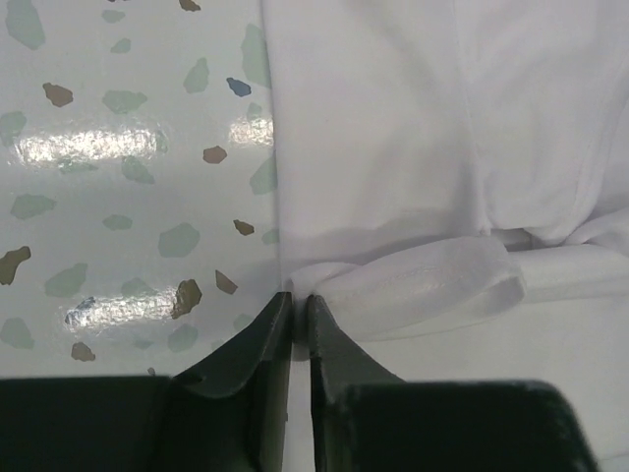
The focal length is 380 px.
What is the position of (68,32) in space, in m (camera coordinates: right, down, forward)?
(-0.102, -0.083, 0.152)

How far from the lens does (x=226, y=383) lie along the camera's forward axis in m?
0.069

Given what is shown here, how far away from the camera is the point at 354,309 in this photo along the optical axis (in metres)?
0.169

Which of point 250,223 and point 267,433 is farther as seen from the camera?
point 250,223

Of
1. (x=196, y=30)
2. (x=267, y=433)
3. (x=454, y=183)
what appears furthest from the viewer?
(x=454, y=183)

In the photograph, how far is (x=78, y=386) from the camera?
3.3 cm

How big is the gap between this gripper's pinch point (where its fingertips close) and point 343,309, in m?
0.028

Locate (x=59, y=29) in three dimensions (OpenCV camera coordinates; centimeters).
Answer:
(-10.5, -8.4, 15.2)

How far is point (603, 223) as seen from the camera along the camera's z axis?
192mm

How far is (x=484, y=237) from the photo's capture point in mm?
174

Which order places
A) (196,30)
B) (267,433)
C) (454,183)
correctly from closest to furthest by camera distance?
(267,433) → (196,30) → (454,183)

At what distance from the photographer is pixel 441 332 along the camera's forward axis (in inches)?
7.98

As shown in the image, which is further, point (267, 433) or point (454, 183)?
point (454, 183)

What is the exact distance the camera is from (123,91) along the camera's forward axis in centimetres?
16.0

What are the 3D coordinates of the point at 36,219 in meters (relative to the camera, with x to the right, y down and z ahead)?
(-0.121, -0.008, 0.162)

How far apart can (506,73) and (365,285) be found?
0.407 ft

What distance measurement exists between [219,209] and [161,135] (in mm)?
40

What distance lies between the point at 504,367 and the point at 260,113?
0.616 feet

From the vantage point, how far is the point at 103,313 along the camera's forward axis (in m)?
0.174

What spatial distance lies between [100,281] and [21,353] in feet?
0.156

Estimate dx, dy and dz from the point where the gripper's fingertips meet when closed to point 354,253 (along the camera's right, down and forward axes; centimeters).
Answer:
(2.4, -1.8, 3.8)

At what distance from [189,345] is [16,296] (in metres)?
0.077

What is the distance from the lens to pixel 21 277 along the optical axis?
0.164m

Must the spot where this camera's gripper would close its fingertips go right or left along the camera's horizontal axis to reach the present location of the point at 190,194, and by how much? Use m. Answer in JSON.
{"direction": "left", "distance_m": 0.051}

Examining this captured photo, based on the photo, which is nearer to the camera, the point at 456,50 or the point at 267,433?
the point at 267,433

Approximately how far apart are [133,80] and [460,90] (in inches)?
5.78

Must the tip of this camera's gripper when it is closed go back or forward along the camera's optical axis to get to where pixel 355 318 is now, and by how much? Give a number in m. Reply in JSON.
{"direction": "forward", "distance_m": 0.022}
